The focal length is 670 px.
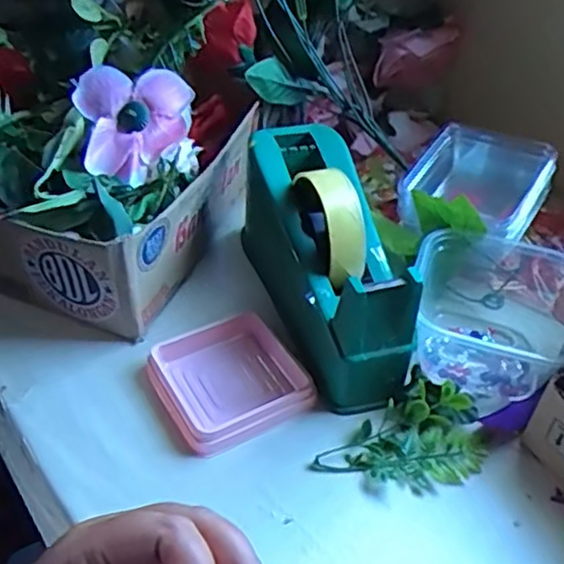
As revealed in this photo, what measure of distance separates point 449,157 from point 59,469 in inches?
15.53

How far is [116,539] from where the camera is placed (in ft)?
0.82

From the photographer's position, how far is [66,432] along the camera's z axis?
1.462 feet

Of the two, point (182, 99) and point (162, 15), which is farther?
point (162, 15)

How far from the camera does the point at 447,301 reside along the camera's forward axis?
53.5cm

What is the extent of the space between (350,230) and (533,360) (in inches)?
6.44

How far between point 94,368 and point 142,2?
15.25 inches

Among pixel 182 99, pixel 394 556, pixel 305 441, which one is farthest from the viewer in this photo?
pixel 182 99

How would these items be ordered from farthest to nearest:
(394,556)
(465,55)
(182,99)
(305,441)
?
1. (465,55)
2. (182,99)
3. (305,441)
4. (394,556)

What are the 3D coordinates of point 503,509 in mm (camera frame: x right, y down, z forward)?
(133, 137, 403)

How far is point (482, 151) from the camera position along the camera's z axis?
0.59 meters

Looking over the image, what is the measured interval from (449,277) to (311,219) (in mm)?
140

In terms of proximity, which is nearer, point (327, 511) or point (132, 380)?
point (327, 511)

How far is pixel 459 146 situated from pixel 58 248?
0.34 metres

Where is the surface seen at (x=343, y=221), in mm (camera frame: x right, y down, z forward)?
(41, -39, 441)

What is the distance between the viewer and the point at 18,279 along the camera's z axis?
0.51 m

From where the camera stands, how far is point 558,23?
611mm

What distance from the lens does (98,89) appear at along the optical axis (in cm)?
54.9

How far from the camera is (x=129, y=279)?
1.502 feet

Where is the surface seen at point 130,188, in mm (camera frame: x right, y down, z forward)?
(-115, -71, 507)

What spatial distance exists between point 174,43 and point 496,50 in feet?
1.02

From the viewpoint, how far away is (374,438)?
1.405ft

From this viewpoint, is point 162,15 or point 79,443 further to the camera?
point 162,15
